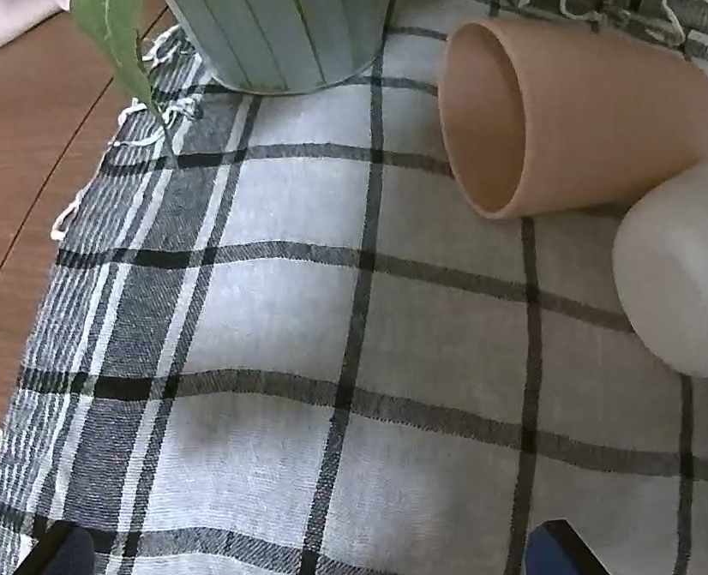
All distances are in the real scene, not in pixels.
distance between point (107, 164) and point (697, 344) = 25.3 centimeters
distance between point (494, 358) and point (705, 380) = 8.5 centimeters
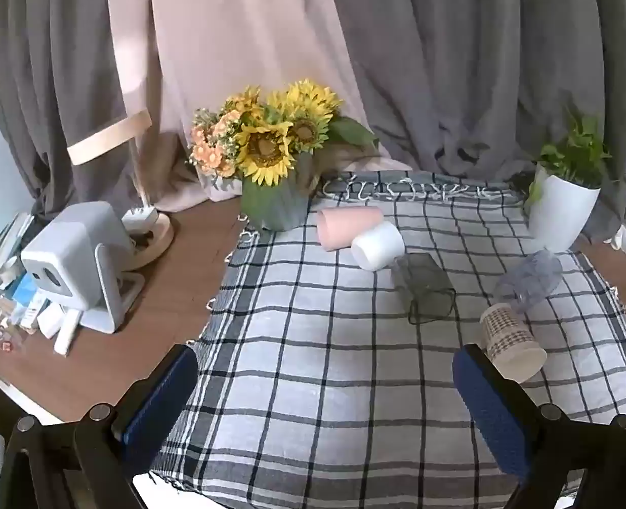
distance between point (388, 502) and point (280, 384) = 19.1 centimeters
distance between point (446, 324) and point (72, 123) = 89.5 centimeters
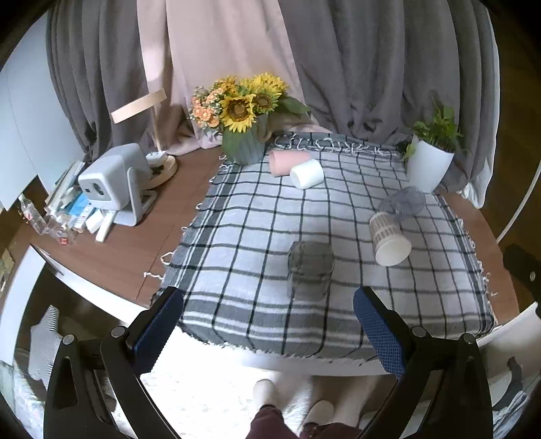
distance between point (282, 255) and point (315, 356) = 19.6 centimeters
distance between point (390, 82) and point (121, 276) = 84.4 centimeters
